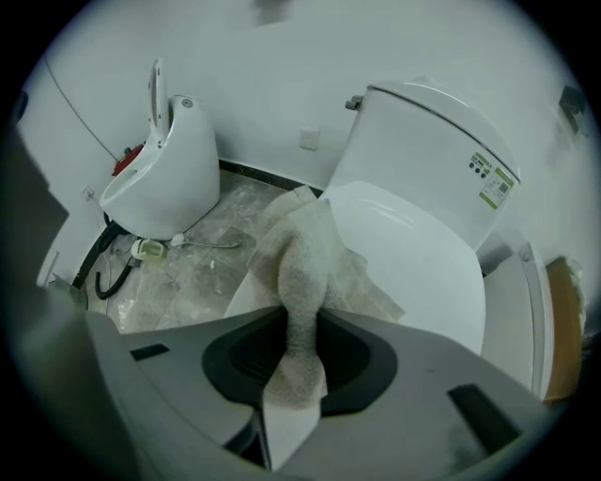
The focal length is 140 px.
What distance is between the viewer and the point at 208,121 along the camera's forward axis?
1.626 ft

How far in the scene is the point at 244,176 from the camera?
1007mm

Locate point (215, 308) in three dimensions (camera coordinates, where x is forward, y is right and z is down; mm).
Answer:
(517, -365, 315)

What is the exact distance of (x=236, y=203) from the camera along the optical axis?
33.45 inches

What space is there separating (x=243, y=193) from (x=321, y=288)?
960mm

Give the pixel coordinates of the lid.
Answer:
[422,263]

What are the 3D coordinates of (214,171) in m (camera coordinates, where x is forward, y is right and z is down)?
(0.674, -0.473, -0.356)

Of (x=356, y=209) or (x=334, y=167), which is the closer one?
(x=356, y=209)

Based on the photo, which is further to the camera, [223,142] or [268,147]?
[223,142]

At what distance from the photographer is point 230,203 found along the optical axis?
84.6 centimetres

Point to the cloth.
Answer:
(301,249)

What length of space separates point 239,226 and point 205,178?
1.067 ft

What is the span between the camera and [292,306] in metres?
0.095

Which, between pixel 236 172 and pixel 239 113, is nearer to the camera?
pixel 239 113

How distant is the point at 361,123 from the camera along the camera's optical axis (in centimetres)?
22.6

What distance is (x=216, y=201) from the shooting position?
81.5cm

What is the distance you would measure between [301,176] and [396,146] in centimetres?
62.3

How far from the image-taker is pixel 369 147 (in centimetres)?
24.7

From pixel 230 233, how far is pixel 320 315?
749 mm
